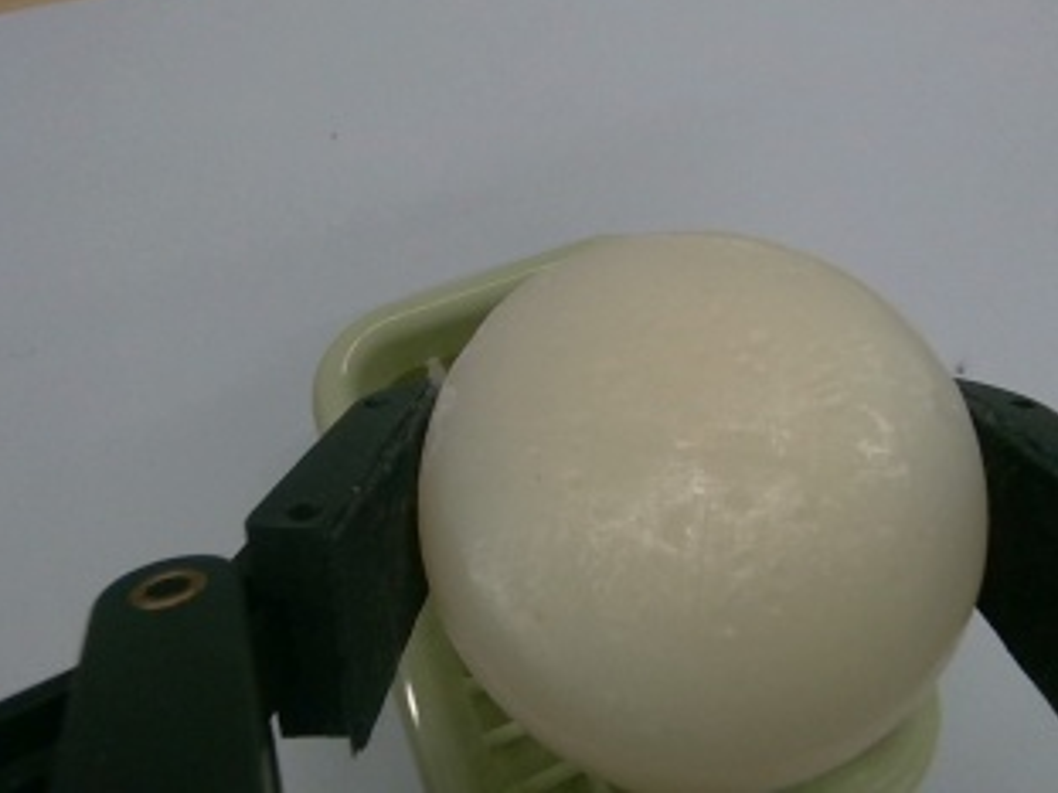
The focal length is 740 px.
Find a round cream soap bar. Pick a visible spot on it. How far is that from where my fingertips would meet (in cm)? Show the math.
Where the fingertips would meet: pixel (672, 434), depth ~ 11.4 cm
Round cream soap bar: pixel (702, 478), depth ~ 7.2 cm
Forward = object depth - fingertip depth = 7.2 - 11.4 = -4.2 cm
Right of the fingertips ~ -0.1 cm
Down from the fingertips ~ 0.2 cm
Total distance = sqrt(forward**2 + right**2 + down**2) = sqrt((-4.2)**2 + (-0.1)**2 + 0.2**2) = 4.2 cm
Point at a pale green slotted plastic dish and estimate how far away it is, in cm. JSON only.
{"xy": [474, 750], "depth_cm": 12.2}
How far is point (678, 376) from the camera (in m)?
0.077
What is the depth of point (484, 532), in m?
0.074
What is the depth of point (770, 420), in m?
0.074
